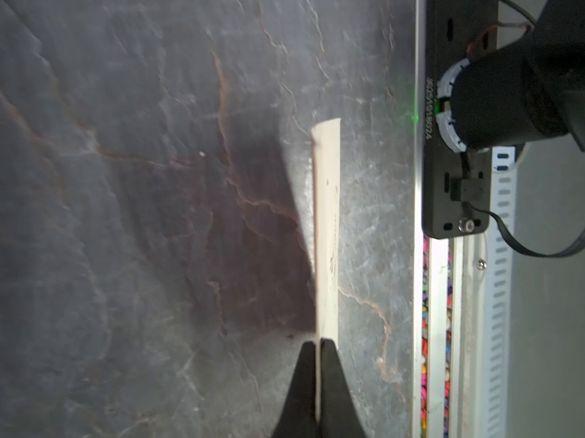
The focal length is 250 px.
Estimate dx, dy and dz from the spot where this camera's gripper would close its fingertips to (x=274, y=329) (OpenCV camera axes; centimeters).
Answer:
(-1.9, 2.0, 7.1)

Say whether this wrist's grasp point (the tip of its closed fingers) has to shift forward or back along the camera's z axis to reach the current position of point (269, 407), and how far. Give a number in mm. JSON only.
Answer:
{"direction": "back", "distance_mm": 29}

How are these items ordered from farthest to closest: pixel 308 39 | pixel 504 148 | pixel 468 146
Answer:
pixel 504 148
pixel 468 146
pixel 308 39

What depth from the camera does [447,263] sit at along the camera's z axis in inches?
8.39

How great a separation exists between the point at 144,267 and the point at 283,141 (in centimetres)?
10.3

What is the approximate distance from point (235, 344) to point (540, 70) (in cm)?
22.7

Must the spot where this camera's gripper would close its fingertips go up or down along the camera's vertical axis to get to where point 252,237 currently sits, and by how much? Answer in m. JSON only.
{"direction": "up", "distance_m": 0.039}

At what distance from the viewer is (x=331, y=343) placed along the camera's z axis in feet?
0.297

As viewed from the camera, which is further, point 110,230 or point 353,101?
point 353,101

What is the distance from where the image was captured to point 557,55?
0.365ft

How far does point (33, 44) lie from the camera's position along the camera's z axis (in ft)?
0.394

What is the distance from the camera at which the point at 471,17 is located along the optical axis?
0.590 ft

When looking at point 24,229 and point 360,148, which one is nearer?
point 24,229

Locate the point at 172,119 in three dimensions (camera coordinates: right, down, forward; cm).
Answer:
(-6.3, -5.0, 13.8)

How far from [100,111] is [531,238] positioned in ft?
1.224

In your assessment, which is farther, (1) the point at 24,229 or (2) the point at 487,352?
(2) the point at 487,352

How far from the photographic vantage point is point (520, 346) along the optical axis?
0.254 meters

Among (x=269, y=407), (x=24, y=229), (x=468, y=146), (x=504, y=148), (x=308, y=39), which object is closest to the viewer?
(x=269, y=407)

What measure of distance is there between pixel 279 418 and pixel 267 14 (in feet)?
0.589

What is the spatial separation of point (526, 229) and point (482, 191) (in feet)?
0.324

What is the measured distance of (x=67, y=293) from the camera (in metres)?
0.134

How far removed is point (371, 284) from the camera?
0.186m

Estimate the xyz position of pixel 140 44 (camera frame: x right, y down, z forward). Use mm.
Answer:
(-76, -83, 130)

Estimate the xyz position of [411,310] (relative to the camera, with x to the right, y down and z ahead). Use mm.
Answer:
(104, 74, 205)

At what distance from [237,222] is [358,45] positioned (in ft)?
0.449

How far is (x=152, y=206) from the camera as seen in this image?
5.49 inches

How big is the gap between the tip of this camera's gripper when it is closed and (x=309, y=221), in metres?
0.085
